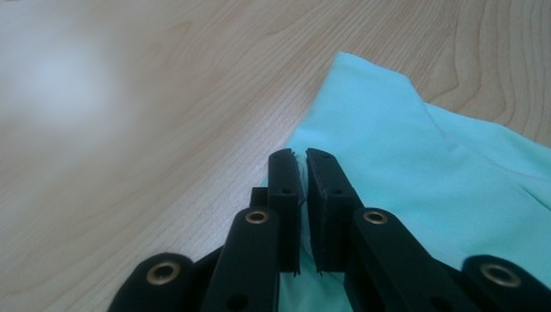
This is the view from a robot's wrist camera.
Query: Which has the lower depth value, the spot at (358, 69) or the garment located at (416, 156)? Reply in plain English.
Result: The garment located at (416, 156), it seems.
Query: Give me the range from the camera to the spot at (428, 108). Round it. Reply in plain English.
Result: 0.13m from the camera.
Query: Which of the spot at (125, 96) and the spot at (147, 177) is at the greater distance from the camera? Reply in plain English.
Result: Probably the spot at (125, 96).
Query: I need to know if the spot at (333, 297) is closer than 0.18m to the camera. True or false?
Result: True.
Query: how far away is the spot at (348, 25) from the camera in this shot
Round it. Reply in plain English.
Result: Maybe 0.18m.
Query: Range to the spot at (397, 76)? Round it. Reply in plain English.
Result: The camera is 0.13m from the spot at (397, 76).
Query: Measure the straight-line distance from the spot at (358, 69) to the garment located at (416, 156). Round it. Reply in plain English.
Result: I get 0.05m.
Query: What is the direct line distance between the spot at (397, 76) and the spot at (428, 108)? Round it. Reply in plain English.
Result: Best guess: 0.02m.
